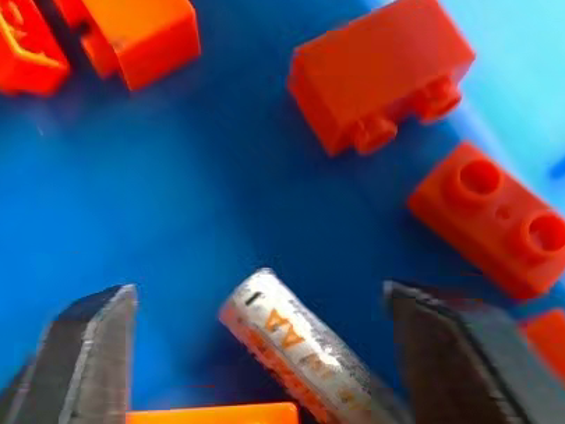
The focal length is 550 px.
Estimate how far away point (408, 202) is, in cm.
12.2
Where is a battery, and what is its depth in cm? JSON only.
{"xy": [325, 378], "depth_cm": 10.2}
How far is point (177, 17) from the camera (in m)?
0.124
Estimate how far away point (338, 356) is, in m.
0.104
